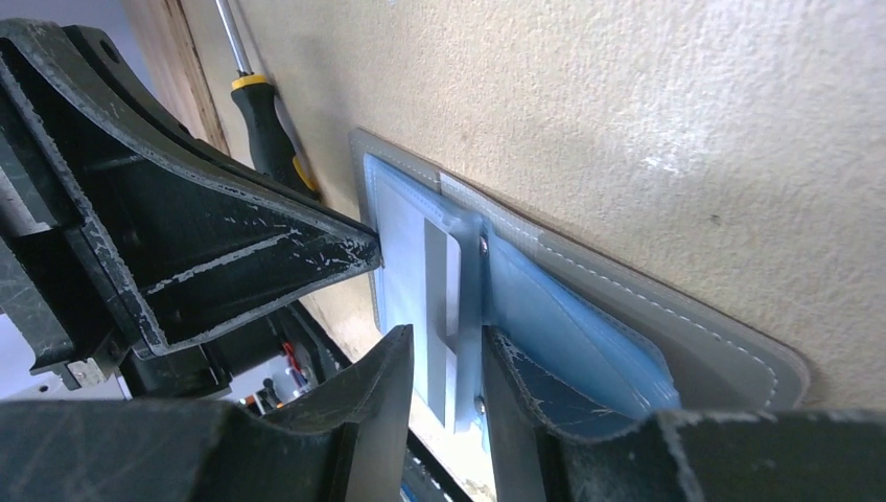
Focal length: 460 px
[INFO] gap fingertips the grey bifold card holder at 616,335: 62 millimeters
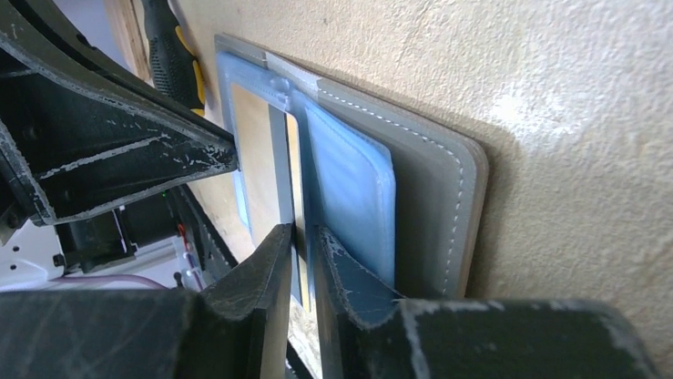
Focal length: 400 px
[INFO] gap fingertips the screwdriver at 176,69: 140 millimeters
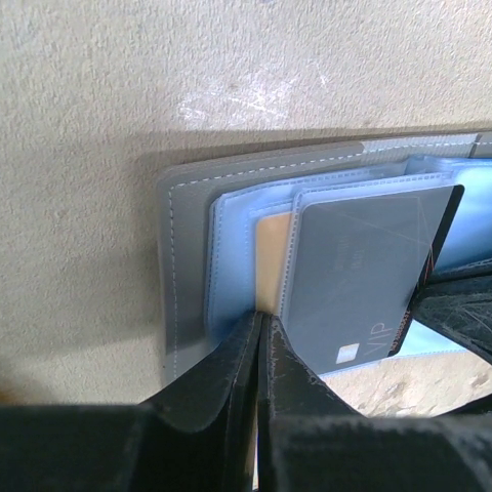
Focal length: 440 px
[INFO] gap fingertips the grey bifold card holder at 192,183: 57 millimeters
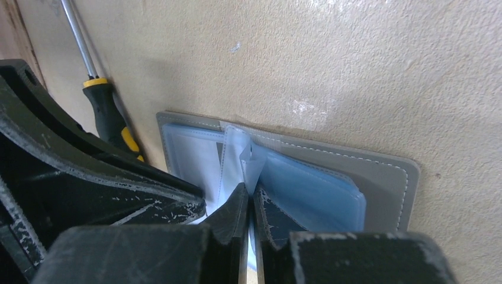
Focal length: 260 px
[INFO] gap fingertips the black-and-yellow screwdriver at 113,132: 124 millimeters
